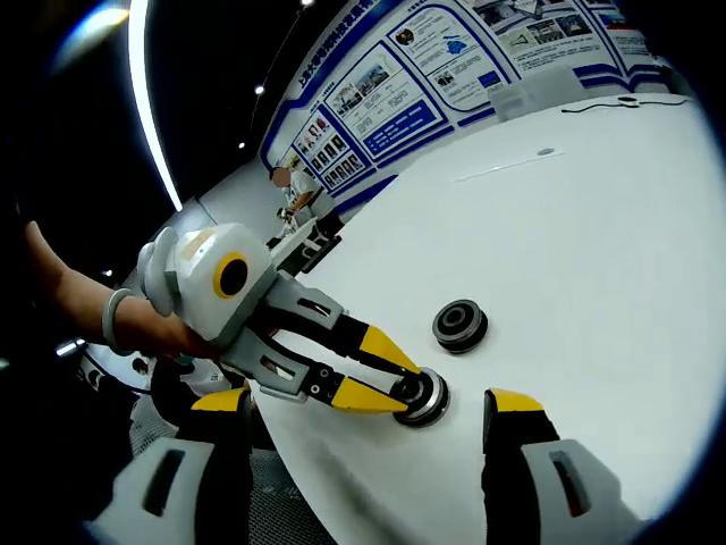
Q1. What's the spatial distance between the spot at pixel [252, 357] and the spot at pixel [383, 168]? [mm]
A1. 2925 millimetres

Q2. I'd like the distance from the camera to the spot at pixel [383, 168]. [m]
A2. 2.690 metres

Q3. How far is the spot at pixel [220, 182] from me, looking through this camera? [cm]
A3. 376.9 centimetres

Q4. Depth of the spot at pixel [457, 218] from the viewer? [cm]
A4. 34.6 centimetres

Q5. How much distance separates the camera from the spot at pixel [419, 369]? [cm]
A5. 15.4 centimetres

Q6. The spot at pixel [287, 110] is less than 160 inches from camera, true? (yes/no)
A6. Yes

